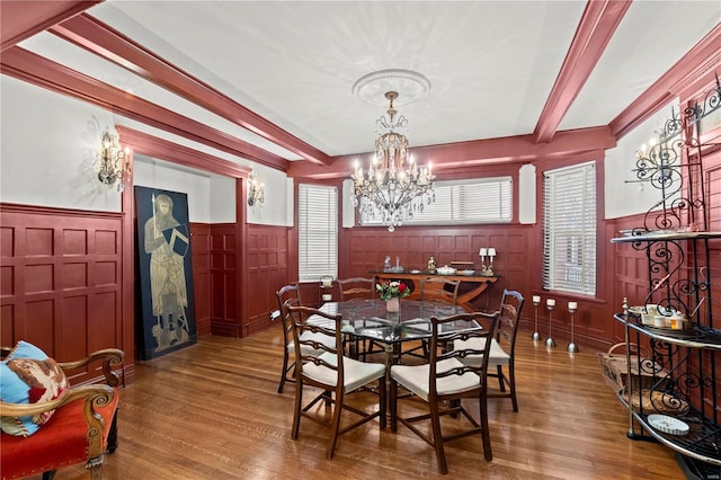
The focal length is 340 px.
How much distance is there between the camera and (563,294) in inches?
185

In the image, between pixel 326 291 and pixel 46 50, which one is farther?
pixel 326 291

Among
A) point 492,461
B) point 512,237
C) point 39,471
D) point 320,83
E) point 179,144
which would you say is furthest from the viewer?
point 512,237

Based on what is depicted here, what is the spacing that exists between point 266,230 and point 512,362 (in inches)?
158

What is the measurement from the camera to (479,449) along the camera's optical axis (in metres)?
2.31

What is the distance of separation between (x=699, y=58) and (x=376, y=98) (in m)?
2.47

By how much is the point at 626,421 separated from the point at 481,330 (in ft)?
4.39

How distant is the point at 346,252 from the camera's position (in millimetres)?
6203

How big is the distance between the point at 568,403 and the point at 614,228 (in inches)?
91.6

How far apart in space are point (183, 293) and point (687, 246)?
17.7 ft

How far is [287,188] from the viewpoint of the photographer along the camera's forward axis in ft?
19.7

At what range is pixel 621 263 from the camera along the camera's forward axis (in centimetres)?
396

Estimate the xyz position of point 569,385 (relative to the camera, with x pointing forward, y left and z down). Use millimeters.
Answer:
(3264, -2014, 1406)

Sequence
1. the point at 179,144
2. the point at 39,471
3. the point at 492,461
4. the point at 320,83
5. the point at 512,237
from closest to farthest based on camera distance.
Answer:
the point at 39,471 < the point at 492,461 < the point at 320,83 < the point at 179,144 < the point at 512,237

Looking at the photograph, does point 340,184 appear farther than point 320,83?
Yes

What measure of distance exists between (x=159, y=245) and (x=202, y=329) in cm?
156

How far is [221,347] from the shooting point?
14.9ft

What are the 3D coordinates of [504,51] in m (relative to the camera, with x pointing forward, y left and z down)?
(2.53, -1.07, -1.41)

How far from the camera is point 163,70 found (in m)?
2.68

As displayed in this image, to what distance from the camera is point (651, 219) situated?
3.40 meters

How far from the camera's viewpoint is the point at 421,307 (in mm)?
3559

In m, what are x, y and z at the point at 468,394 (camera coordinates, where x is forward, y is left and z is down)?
(2.25, -0.71, 1.03)

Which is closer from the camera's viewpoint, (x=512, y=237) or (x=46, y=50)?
(x=46, y=50)
